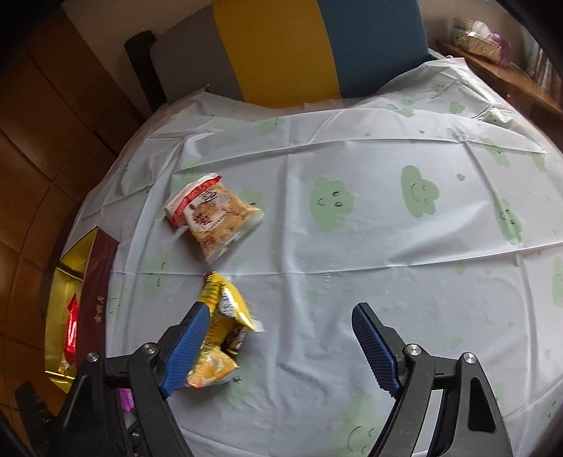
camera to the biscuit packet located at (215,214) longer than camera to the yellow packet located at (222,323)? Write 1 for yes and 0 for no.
1

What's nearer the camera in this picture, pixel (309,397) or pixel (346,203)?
Pixel (309,397).

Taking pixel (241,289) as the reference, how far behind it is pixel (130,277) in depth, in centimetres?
5.4 centimetres.

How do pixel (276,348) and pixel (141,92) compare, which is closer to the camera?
Pixel (276,348).

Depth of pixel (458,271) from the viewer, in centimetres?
14.1 centimetres.

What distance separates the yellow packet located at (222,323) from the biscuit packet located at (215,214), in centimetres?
11.3 centimetres.

